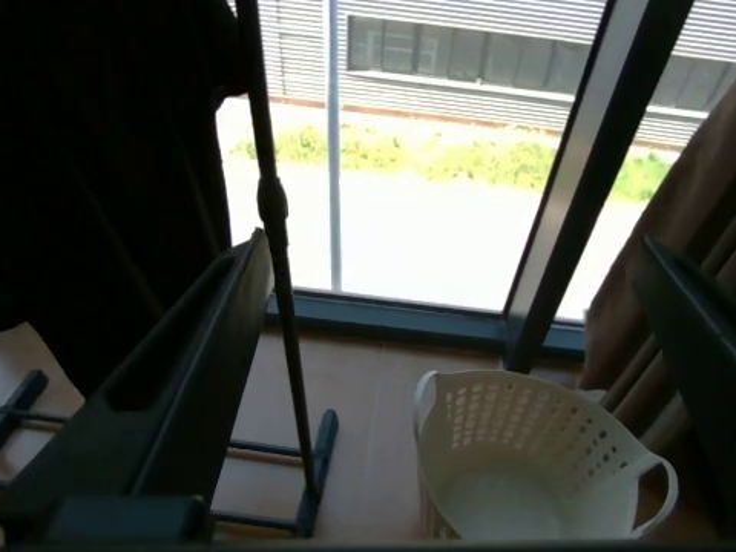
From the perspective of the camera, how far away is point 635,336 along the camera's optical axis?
1097 millimetres

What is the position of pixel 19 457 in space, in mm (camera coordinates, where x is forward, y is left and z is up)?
(1201, 800, -419)

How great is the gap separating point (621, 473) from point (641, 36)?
2.679 ft

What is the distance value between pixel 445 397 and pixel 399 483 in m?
0.28

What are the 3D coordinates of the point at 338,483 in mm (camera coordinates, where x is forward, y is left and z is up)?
(1208, 72, -507)

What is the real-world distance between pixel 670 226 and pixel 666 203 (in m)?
0.05

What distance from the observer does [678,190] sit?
0.84 m

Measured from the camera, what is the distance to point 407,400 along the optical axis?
4.546ft

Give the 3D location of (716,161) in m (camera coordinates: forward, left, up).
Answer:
(0.755, -0.568, 0.187)

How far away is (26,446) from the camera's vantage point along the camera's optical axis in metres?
1.22

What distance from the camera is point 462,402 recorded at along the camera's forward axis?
1.13 meters

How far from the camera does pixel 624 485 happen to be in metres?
0.95

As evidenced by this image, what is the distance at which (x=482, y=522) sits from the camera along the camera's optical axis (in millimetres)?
1071

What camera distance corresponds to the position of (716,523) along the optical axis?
3.406 feet

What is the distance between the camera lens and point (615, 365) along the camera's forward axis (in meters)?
1.18
